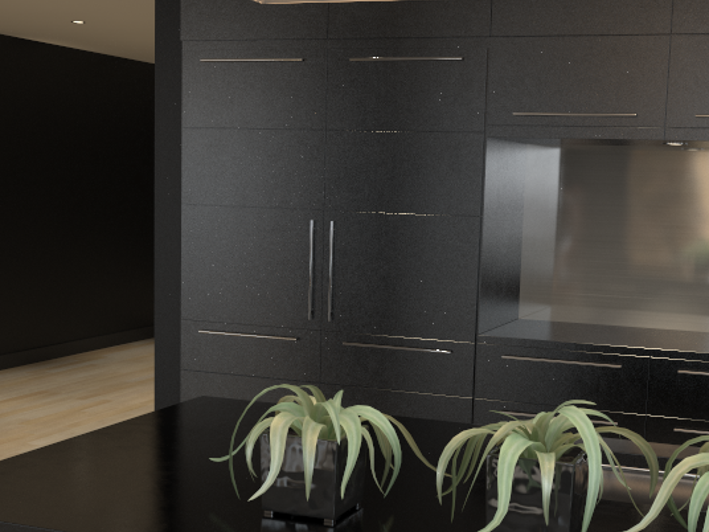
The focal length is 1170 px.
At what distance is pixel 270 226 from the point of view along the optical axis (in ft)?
17.1

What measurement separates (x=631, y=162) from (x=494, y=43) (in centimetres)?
95

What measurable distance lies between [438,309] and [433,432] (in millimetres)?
2174

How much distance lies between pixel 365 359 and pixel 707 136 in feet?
5.53

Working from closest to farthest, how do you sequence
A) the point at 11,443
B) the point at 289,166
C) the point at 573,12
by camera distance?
1. the point at 573,12
2. the point at 289,166
3. the point at 11,443

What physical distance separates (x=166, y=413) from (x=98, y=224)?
8.36 metres

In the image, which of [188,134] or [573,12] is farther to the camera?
[188,134]

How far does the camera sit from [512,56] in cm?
475

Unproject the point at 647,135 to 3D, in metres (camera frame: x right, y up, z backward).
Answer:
(1.14, 0.51, -4.57)

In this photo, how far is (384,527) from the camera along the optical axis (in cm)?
199

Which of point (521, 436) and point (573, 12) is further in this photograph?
point (573, 12)

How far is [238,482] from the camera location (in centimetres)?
227

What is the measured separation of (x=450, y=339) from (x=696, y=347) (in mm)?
1008

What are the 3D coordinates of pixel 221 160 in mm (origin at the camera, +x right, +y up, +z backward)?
(-592, 465, -5279)

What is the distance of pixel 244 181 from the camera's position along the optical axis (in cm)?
524

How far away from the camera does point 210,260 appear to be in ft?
17.5

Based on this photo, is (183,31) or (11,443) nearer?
(183,31)

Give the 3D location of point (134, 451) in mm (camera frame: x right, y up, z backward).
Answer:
(-473, -399, -2499)

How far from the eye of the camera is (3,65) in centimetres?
971

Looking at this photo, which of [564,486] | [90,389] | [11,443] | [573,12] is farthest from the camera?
[90,389]

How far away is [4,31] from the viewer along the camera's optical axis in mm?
9496

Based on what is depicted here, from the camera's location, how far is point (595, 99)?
4632 millimetres

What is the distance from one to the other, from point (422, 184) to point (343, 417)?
2988 mm
